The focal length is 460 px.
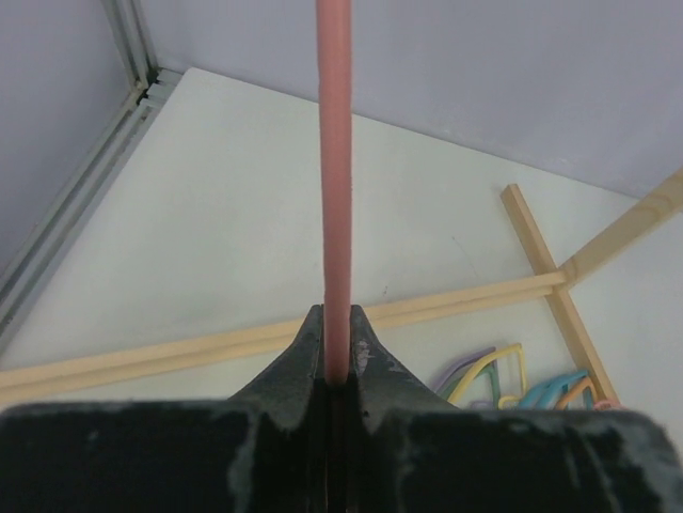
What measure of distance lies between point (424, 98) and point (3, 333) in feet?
1.689

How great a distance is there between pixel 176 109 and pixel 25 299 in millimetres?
282

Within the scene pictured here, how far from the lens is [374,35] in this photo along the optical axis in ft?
1.699

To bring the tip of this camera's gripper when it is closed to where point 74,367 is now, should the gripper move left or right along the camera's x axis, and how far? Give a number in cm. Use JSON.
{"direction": "left", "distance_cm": 22.4}

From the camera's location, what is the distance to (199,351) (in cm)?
40.9

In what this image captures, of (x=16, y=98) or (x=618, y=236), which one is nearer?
(x=618, y=236)

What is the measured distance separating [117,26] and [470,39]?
16.48 inches

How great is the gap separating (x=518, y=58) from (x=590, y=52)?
0.071 metres

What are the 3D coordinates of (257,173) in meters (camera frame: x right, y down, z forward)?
(-0.100, -0.098, 0.549)

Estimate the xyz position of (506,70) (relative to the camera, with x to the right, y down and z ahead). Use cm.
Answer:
(18.3, -20.7, 50.9)

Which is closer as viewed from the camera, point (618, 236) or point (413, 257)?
point (618, 236)

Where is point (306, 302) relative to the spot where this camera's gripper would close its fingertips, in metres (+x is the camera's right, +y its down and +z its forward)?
(-0.035, 0.029, 0.332)

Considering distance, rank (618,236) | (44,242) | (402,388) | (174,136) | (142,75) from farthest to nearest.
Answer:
(142,75) → (174,136) → (44,242) → (618,236) → (402,388)

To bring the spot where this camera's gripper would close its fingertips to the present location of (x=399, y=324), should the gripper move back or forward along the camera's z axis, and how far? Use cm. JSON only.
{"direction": "forward", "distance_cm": 32.9}

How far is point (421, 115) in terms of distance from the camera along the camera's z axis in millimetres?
591

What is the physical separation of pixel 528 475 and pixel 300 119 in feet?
1.977

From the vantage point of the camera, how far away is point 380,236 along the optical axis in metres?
0.529

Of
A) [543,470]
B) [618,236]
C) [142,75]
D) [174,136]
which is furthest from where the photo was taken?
[142,75]

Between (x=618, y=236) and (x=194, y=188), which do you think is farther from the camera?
(x=194, y=188)

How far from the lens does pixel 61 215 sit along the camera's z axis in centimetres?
50.9

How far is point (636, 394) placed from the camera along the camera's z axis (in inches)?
18.81

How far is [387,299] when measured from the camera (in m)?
0.492

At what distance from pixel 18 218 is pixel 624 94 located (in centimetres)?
67.5

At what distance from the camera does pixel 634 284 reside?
21.37 inches

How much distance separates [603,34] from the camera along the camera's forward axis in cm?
45.2

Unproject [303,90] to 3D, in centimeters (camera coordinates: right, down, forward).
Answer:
(-5.0, -21.8, 60.6)

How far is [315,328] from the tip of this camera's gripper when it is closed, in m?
0.031
